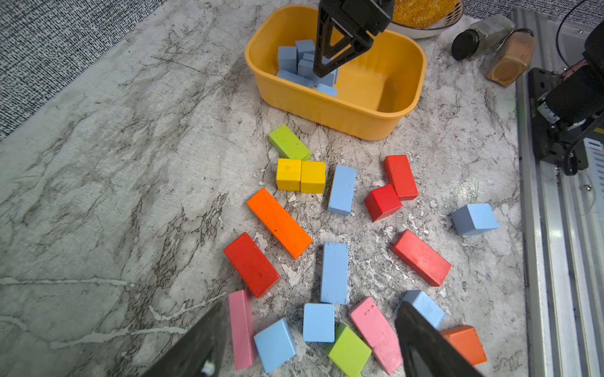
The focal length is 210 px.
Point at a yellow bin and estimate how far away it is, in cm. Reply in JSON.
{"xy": [380, 80], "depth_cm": 36.1}
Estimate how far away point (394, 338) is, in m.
0.206
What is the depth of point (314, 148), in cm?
30.3
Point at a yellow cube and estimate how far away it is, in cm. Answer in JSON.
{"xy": [313, 168], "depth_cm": 25.8}
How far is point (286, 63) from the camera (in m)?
0.330
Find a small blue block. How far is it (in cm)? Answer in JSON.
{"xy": [275, 346], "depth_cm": 18.7}
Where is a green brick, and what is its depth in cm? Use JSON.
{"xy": [284, 139], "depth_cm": 28.9}
